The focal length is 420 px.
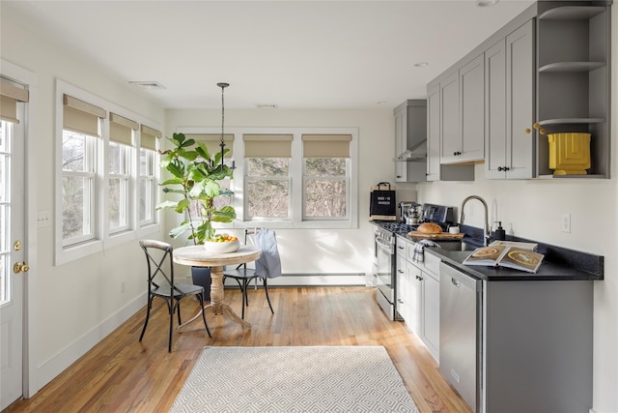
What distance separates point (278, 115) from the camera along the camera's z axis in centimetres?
588

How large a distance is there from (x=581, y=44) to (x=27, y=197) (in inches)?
143

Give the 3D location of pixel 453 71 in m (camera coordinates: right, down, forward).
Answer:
(1.29, -1.21, 3.74)

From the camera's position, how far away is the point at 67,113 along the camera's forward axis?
133 inches

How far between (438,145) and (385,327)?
6.25ft

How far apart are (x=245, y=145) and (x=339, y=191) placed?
148cm

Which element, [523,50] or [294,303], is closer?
[523,50]

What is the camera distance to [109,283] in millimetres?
4121

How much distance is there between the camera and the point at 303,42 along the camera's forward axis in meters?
3.13

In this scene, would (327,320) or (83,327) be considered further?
(327,320)

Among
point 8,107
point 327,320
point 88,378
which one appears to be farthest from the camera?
point 327,320

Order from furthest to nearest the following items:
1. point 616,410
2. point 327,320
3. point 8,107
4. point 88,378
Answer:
1. point 327,320
2. point 88,378
3. point 8,107
4. point 616,410

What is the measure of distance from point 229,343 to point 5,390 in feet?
5.48

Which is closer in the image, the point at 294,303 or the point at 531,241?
the point at 531,241

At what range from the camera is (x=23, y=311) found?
2848 millimetres

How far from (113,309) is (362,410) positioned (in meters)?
2.77

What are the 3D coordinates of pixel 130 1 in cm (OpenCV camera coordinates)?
(-105, -121, 247)

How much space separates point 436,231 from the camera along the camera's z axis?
4129mm

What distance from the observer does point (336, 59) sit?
11.7ft

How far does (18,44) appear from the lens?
277cm

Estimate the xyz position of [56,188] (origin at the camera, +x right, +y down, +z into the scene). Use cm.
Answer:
(-193, -14, 321)

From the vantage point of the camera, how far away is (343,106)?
5.66 meters

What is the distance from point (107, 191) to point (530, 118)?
11.9 feet
